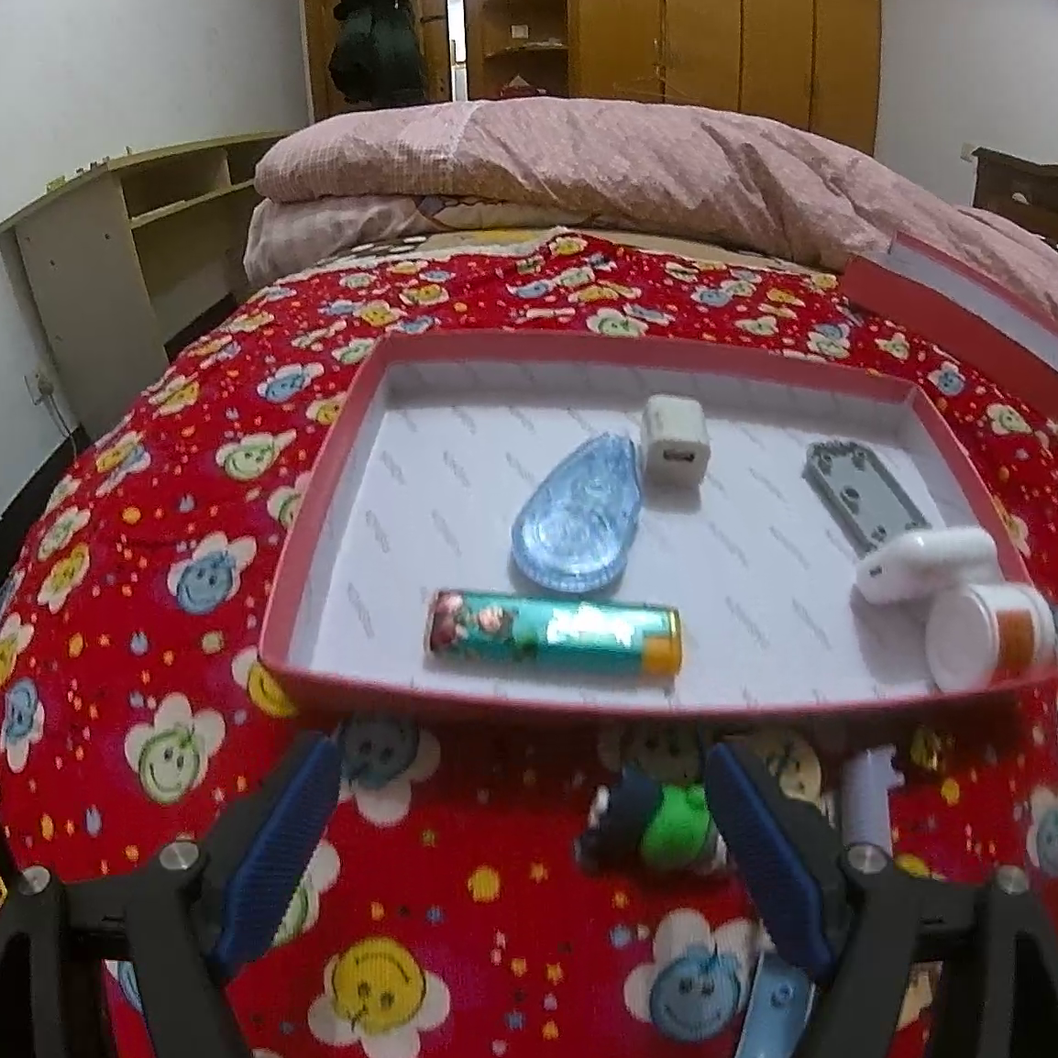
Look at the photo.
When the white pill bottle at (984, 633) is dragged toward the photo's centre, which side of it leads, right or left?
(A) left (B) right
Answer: (A) left
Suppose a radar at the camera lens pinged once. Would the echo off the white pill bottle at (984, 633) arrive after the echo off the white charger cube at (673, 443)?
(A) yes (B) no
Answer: (B) no
